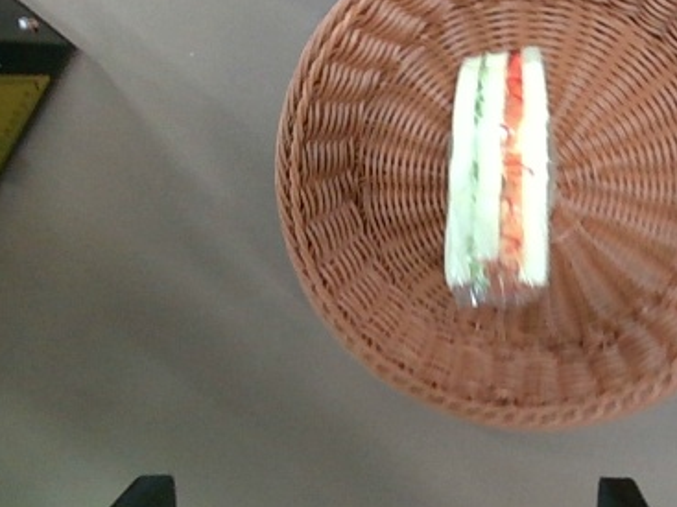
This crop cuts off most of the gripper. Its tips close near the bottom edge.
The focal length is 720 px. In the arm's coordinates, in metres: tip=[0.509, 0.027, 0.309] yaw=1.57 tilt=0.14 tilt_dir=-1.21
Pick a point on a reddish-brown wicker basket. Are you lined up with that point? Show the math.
Reddish-brown wicker basket: at (676, 118)
Where the gripper would land: (467, 287)
Error right in the image ≈ 0.112 m
Error up in the image ≈ 0.075 m
Image right, in the arm's axes = (cos(yaw), sin(yaw)) = (cos(1.57), sin(1.57)) = (0.001, 1.000)
Image up, in the arm's axes = (-sin(yaw), cos(yaw)) = (-1.000, 0.001)
Move = error right · image right + error up · image up = 0.112 · (0.001, 1.000) + 0.075 · (-1.000, 0.001) = (-0.075, 0.112) m
Target = tip + move = (0.509, 0.027) + (-0.075, 0.112) = (0.434, 0.139) m
Distance to move = √((-0.075)² + 0.112²) = 0.135 m
Lined up (within 0.02 m)? 0.135 ≥ 0.02, so no
